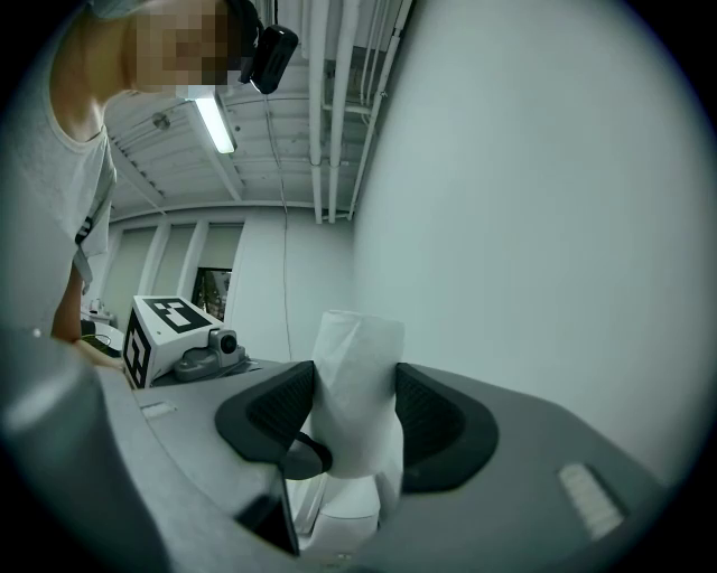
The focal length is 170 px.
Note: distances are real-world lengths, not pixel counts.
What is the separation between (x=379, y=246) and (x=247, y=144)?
1921 millimetres

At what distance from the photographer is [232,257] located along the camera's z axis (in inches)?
84.10

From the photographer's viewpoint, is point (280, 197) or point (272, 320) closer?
point (272, 320)

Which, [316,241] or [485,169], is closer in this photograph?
[485,169]

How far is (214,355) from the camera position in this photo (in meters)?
0.11

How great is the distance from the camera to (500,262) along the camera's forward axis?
22.1 centimetres

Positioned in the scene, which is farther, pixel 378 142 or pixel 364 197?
pixel 364 197

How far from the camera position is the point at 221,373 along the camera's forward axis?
107 mm

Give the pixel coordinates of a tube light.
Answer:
(216,122)

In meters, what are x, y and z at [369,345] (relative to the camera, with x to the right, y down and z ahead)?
(0.007, 0.036, 0.092)

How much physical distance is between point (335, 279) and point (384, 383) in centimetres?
197.5

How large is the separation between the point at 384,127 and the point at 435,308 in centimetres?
125.7

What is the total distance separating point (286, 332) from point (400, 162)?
1.86 meters

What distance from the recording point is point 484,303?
0.25 meters

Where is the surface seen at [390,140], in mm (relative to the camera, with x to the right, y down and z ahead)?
(192, -821, 802)

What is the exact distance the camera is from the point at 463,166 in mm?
292

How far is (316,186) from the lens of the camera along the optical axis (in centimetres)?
162.6

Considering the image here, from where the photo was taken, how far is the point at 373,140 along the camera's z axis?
1.20 m
